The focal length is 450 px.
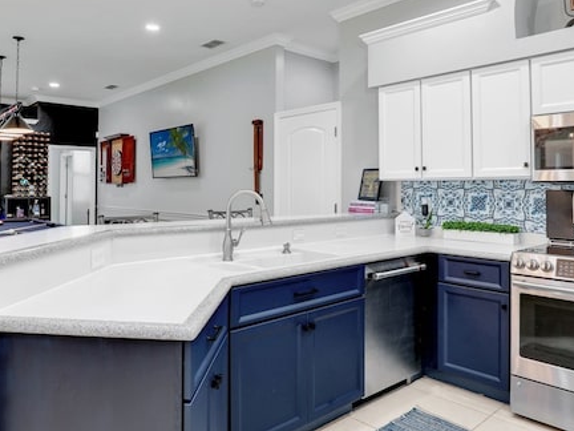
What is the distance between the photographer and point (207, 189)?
6.16 meters

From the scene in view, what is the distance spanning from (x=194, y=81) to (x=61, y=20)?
1.96 m

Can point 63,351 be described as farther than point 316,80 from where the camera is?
No

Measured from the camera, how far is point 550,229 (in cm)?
304

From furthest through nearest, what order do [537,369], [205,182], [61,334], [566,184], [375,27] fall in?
1. [205,182]
2. [375,27]
3. [566,184]
4. [537,369]
5. [61,334]

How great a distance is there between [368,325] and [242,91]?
12.3ft

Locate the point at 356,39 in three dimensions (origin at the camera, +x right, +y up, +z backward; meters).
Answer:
(0.67, 1.69, -4.28)

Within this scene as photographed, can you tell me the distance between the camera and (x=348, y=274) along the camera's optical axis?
8.32ft

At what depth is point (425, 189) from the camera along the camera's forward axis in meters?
3.77

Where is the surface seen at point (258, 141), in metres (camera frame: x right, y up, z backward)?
(-0.33, 0.86, -5.27)

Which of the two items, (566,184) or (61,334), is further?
(566,184)

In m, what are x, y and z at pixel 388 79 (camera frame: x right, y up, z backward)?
(0.82, 1.10, -3.61)

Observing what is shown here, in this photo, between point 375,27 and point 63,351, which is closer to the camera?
point 63,351

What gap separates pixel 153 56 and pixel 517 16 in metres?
4.48

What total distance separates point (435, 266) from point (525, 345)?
0.69 metres

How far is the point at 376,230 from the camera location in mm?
3778

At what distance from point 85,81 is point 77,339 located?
22.4 feet

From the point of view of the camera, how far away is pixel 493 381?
2751 millimetres

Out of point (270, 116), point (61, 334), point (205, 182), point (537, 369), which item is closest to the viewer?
point (61, 334)

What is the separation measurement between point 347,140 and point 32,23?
3.55 m

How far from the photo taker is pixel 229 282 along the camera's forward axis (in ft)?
6.34

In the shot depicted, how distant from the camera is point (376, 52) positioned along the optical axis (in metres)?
3.70

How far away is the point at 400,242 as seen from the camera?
3209 millimetres
